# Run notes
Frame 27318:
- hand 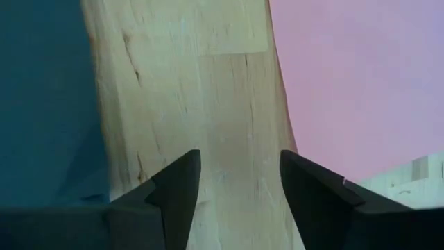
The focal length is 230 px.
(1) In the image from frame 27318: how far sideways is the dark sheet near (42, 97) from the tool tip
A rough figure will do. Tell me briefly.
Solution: About 9 cm to the left, I think.
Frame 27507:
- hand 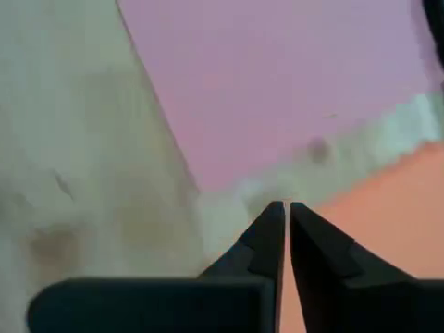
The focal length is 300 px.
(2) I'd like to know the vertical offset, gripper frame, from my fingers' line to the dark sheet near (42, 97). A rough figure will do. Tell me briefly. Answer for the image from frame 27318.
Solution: Target offset 3 cm up.
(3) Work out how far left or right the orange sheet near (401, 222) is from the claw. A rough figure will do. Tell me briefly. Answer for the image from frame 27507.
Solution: For the orange sheet near (401, 222): 13 cm to the right.
